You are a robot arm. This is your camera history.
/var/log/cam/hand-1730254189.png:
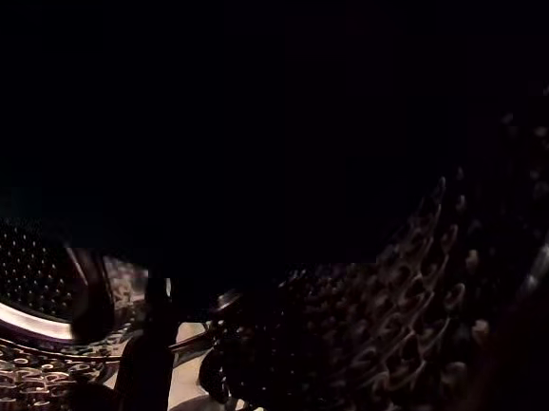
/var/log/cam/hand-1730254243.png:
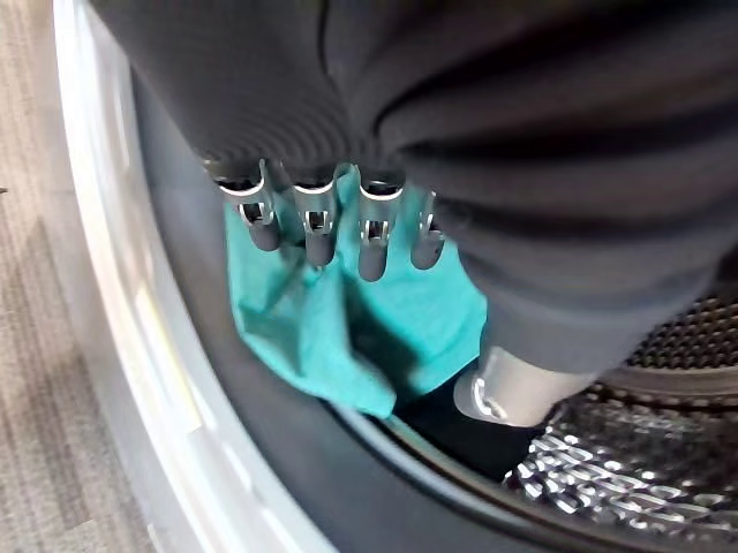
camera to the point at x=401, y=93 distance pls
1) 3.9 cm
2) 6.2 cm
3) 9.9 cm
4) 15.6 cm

2)

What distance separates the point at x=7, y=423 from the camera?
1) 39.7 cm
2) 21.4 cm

1)

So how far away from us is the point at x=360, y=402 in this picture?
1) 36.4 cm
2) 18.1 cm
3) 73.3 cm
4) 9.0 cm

2)

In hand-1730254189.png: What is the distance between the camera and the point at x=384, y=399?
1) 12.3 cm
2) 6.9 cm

2)

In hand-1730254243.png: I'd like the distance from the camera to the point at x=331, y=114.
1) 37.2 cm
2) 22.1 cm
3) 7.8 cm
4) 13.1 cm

3)

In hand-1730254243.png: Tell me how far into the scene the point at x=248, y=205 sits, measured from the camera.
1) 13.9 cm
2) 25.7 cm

1)

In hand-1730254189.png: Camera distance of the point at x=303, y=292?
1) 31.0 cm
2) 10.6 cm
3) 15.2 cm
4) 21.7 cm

2)

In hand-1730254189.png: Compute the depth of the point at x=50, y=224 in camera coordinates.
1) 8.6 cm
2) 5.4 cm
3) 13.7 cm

1)

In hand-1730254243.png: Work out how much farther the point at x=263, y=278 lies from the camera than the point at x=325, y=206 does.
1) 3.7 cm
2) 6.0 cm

1)

